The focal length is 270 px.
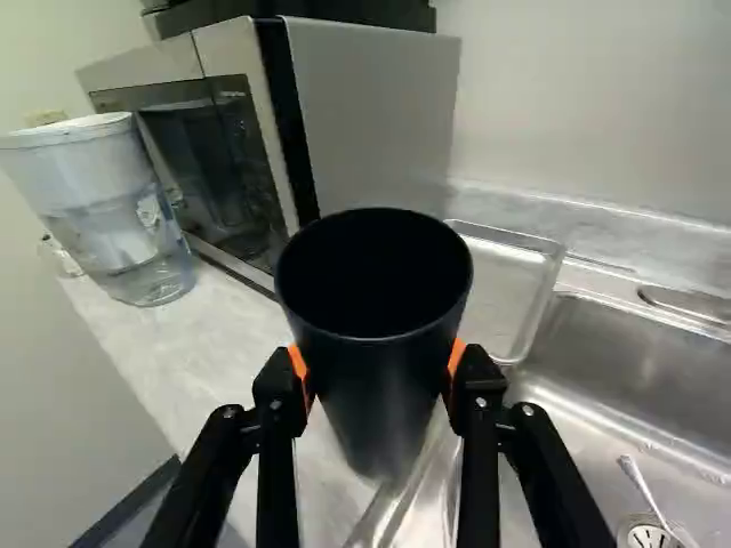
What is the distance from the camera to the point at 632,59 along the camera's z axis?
0.36 metres

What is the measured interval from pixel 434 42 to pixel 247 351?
1.577ft

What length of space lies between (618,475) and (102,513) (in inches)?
55.06

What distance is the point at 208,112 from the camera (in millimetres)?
265

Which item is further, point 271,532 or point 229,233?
point 229,233

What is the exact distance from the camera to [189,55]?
0.774 feet

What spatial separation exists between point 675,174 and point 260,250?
2.011 ft

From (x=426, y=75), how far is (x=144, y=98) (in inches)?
14.27

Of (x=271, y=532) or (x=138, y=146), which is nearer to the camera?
(x=271, y=532)

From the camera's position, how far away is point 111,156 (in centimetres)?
31.2

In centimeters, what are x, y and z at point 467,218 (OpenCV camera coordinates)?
(19.6, -14.5, 58.5)

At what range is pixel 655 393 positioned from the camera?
0.40 m

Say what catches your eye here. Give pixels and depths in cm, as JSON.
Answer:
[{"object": "black cup", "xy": [382, 388], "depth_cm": 10.6}]

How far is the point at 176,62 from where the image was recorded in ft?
0.83

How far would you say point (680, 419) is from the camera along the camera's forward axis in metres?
0.39

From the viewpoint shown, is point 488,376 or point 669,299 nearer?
point 488,376

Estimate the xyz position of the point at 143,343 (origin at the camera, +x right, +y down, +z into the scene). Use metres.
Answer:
(-0.328, 0.081, 0.378)

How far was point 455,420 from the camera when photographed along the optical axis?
5.19 inches
